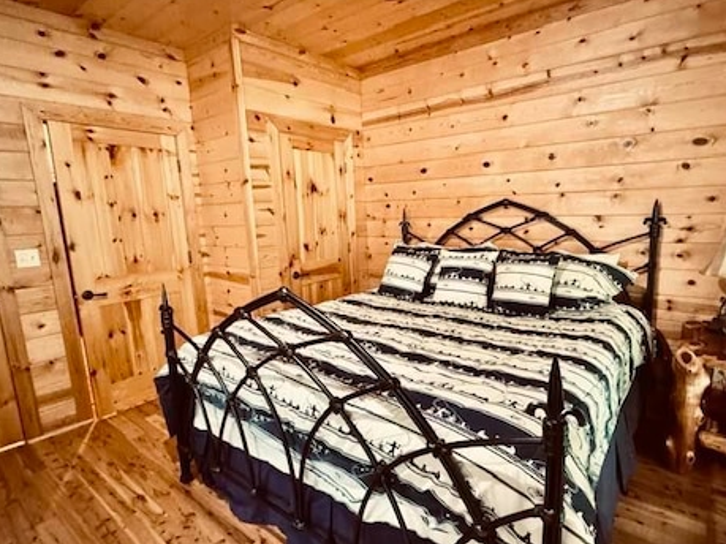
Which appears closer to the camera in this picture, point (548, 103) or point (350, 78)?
point (548, 103)

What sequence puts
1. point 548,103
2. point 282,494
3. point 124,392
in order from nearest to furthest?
point 282,494, point 548,103, point 124,392

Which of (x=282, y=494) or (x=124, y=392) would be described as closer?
(x=282, y=494)

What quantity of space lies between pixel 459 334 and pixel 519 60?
1.96 metres

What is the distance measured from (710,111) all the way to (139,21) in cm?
338

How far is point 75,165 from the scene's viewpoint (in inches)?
110

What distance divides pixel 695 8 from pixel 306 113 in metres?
2.49

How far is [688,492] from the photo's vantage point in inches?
70.6

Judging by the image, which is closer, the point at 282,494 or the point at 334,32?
the point at 282,494

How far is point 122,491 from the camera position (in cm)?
215

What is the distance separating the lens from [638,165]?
2.31 meters

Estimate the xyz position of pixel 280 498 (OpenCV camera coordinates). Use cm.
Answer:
(-32, 90, 165)

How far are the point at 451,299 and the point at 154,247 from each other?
85.8 inches

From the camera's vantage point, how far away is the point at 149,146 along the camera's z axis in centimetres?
310

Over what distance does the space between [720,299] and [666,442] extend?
84cm

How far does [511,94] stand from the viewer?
2787 millimetres

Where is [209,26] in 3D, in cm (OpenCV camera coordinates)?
(-97, -159, 282)

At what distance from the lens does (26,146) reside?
2652mm

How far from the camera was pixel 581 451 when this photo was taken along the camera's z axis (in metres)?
1.11

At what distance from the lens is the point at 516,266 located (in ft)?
7.73

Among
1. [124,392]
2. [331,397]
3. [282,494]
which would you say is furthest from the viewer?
[124,392]

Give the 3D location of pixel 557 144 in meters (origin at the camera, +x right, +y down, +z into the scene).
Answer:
(1.27, -0.82, 2.61)

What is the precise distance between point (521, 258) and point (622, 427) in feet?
3.45
